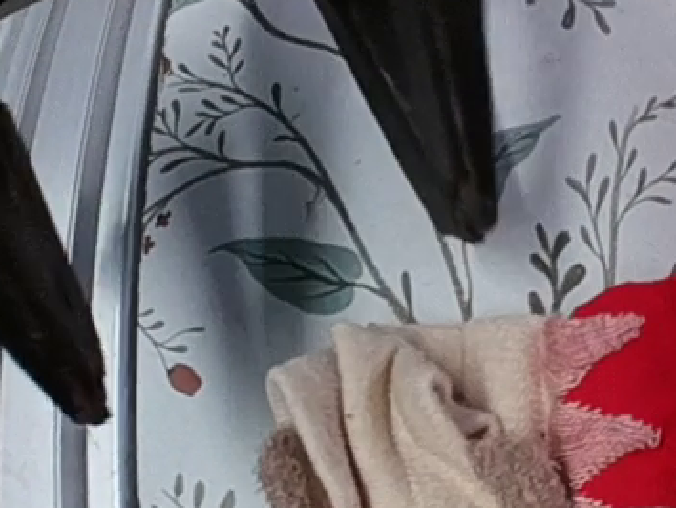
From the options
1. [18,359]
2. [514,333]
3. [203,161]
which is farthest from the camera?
[203,161]

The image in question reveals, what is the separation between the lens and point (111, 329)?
0.460ft

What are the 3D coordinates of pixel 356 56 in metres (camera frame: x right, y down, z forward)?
(0.003, -0.036, 0.116)

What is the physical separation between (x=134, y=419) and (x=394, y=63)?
88mm

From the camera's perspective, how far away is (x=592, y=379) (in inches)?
3.65

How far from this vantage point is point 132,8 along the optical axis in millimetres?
183

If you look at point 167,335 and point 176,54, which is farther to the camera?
point 176,54

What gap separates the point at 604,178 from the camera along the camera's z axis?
0.387ft

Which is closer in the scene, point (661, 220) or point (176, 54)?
point (661, 220)

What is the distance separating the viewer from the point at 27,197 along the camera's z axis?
9.8 cm

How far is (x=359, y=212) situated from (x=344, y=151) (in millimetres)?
15

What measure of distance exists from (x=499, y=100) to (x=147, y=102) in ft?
0.29

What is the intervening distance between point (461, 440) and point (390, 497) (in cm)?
1.3

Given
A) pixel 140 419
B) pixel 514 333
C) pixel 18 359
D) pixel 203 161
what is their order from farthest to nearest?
pixel 203 161 → pixel 140 419 → pixel 514 333 → pixel 18 359

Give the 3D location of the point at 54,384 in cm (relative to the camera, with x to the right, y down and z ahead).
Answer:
(-3.8, 1.7, 7.9)

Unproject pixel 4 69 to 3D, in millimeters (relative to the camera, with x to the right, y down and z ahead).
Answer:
(-112, -61, 194)

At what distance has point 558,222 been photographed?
11.8 centimetres

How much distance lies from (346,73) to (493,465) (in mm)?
95

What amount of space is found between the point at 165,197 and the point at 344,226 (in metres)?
0.05

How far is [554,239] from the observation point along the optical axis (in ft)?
0.38

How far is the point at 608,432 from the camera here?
0.09 metres

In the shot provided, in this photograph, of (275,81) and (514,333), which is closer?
(514,333)

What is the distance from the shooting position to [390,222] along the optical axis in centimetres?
12.8
